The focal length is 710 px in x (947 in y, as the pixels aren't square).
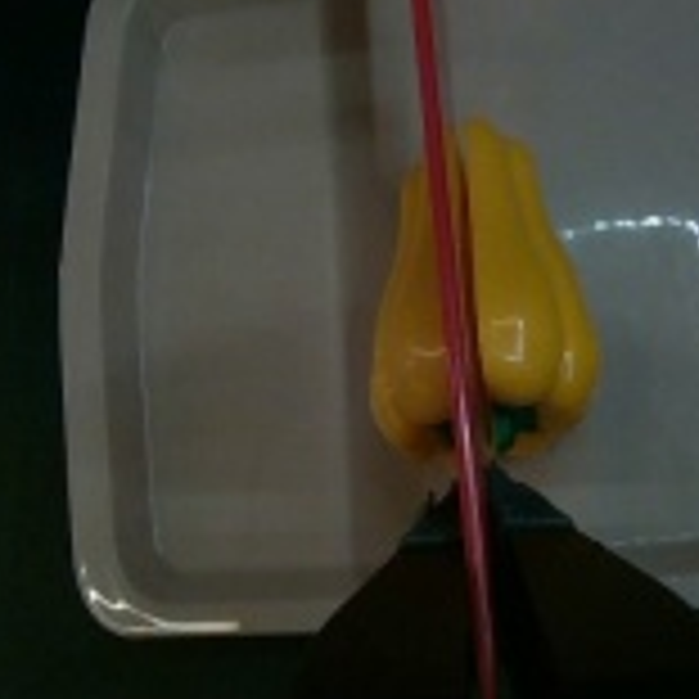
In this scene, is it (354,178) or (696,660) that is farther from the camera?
(354,178)

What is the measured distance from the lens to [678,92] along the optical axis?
0.204 metres

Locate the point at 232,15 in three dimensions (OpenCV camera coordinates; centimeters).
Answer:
(-3.6, -7.9, 23.8)

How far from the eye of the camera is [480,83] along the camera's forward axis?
0.721 feet

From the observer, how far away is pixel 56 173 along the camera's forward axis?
0.248 meters

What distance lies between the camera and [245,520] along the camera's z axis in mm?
202

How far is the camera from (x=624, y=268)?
0.197m

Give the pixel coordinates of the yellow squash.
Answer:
(480,286)

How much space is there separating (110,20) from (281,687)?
0.163 meters

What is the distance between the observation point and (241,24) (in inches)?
9.35

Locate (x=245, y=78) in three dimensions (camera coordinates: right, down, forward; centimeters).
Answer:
(-3.2, -6.3, 23.4)

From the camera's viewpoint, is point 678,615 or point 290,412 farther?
point 290,412

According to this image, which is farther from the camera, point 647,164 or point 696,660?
point 647,164

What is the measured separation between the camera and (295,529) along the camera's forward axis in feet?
0.645

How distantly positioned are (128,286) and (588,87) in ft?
0.480

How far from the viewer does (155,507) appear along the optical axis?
21.0 cm

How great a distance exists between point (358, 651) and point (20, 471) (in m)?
0.176

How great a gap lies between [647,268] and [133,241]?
0.154m

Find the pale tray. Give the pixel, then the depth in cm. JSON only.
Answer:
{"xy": [205, 525], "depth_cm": 20.5}
